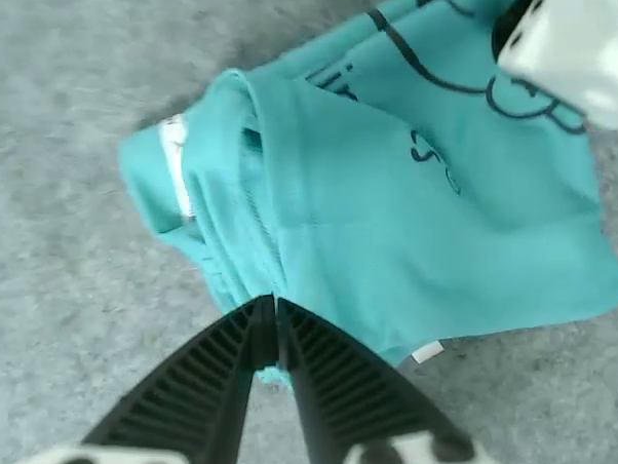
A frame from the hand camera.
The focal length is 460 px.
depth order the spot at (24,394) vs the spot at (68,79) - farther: the spot at (24,394)
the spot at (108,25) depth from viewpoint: 19.8 centimeters
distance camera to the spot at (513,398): 23.5 centimeters
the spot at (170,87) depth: 20.3 centimeters
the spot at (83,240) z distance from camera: 21.7 centimeters
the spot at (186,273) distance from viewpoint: 22.1 centimeters
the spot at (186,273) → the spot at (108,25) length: 11.4 centimeters
